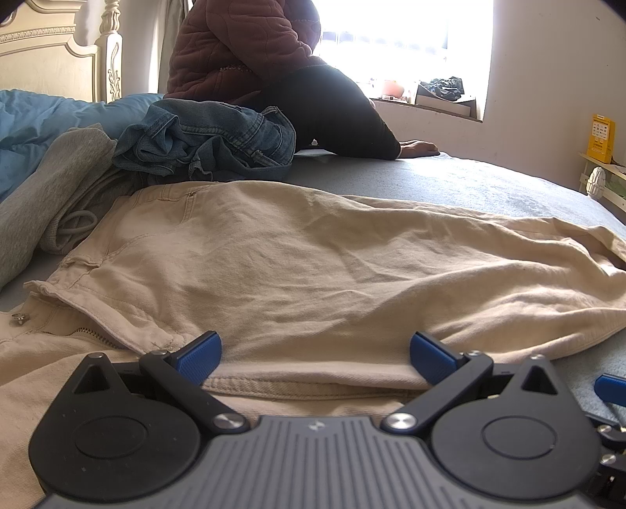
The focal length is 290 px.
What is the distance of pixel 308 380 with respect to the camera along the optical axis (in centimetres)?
11.9

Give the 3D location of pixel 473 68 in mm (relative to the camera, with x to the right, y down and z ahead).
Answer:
(925, -1174, 1253)

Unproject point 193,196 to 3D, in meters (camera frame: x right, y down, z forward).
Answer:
(-0.120, -0.066, 0.256)

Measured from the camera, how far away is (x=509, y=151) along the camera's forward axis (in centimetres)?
130.5

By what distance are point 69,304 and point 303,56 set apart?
58.0 cm

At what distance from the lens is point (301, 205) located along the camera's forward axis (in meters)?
0.230

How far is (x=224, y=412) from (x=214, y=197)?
8.58 inches

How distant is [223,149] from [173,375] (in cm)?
29.5

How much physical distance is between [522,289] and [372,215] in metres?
0.124

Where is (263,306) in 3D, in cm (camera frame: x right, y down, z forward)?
(-3.0, 2.2, 15.5)

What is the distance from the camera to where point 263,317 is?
149 millimetres

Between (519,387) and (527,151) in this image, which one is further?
(527,151)

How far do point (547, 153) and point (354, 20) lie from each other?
1513 millimetres

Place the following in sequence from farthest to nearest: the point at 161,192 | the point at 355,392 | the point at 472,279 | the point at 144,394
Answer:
the point at 161,192 → the point at 472,279 → the point at 355,392 → the point at 144,394

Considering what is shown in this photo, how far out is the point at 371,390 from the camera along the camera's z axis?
0.398 feet

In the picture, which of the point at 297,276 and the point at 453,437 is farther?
the point at 297,276

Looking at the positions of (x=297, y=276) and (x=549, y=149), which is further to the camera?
(x=549, y=149)

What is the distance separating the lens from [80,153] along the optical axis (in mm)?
212

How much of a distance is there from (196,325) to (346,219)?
0.131 m

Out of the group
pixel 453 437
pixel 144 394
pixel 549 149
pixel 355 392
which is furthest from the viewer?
pixel 549 149

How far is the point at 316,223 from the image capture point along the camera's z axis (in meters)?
0.217

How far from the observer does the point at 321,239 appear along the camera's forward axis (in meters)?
0.211

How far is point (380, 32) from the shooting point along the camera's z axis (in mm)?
1467
